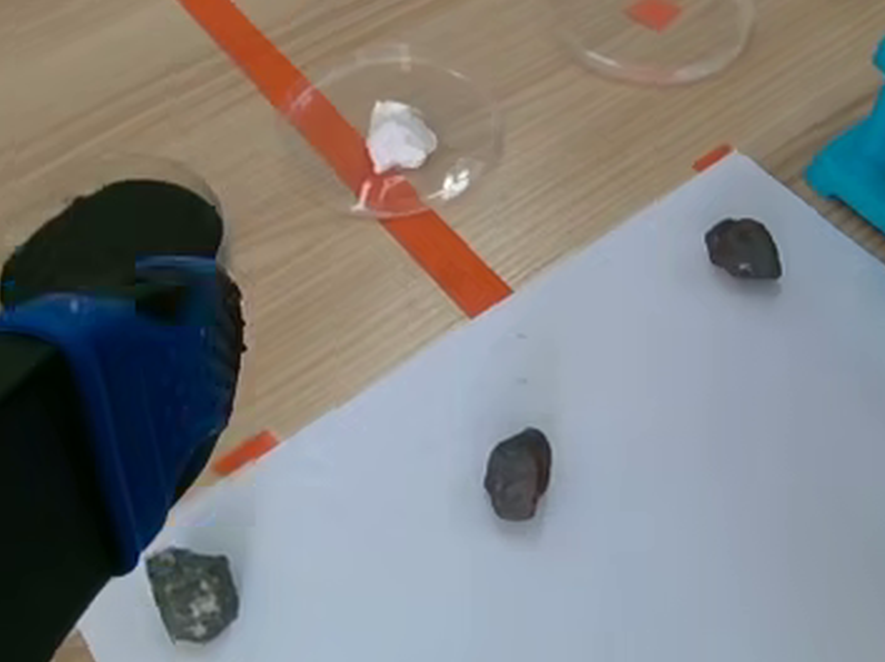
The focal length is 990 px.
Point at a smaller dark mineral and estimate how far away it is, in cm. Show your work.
Pixel: (191, 585)
Edge pixels: (183, 550), (208, 640)
Apparent size = √((208 − 183)² + (640 − 550)²) = 93 px
Real size ≈ 2.7 cm
Depth = focal length × real size ÷ apparent size = 990 × 2.7 ÷ 93 = 28.7 cm
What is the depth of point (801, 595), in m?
0.297
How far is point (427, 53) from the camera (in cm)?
43.9
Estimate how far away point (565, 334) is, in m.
0.352
